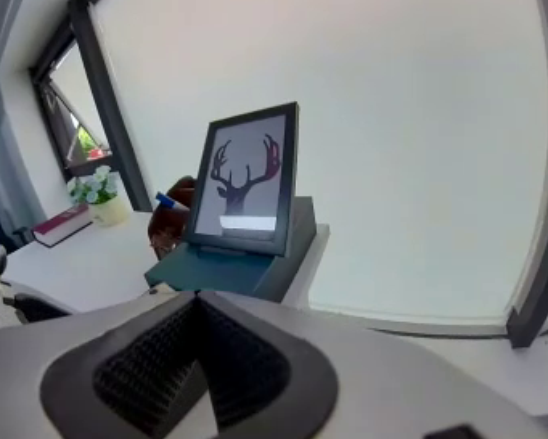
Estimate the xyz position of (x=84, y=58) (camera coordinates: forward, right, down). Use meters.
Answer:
(0.730, -0.847, -0.743)

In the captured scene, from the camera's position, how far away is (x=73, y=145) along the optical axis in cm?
134.1

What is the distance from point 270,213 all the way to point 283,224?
0.02 metres

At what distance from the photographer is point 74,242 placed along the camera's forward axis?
55.0cm

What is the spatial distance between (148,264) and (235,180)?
9.92 inches

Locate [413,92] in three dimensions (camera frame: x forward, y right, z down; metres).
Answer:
(0.579, 0.385, -0.308)

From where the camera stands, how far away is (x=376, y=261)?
0.89 metres

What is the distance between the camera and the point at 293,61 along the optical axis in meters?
0.63

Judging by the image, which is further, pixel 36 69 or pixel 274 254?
pixel 36 69

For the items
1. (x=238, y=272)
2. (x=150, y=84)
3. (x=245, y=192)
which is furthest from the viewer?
(x=150, y=84)

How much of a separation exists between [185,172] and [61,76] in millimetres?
1247

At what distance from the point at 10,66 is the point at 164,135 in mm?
1359

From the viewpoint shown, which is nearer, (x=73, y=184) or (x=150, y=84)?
(x=73, y=184)

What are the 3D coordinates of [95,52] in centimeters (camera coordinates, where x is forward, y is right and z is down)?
(73.9, -78.7, -77.1)

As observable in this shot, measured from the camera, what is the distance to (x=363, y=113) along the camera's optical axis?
653 millimetres

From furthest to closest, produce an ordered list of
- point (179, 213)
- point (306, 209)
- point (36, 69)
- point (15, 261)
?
1. point (36, 69)
2. point (15, 261)
3. point (179, 213)
4. point (306, 209)

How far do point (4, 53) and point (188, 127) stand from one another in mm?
1310

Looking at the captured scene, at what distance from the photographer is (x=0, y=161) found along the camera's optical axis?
1208 mm

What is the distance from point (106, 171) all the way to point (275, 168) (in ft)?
1.79

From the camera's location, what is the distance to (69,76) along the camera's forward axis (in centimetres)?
99.3

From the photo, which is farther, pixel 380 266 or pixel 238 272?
pixel 380 266

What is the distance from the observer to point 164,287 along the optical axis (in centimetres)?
26.3

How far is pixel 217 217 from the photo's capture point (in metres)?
0.32
